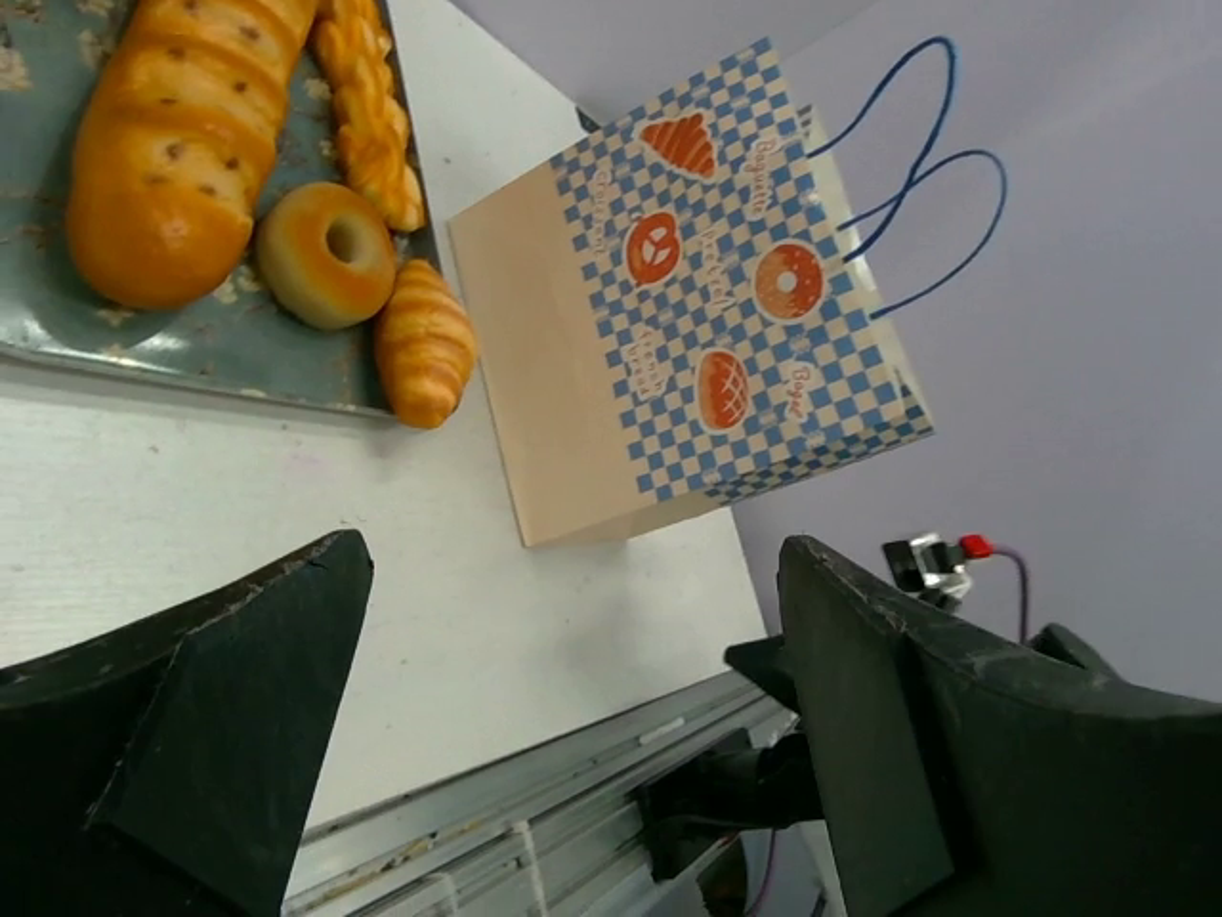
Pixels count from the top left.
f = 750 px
The width of the croissant at (426, 352) is 64 mm.
The Euclidean distance from the croissant at (426, 352) to the paper bag at (690, 362) measures 173 mm.
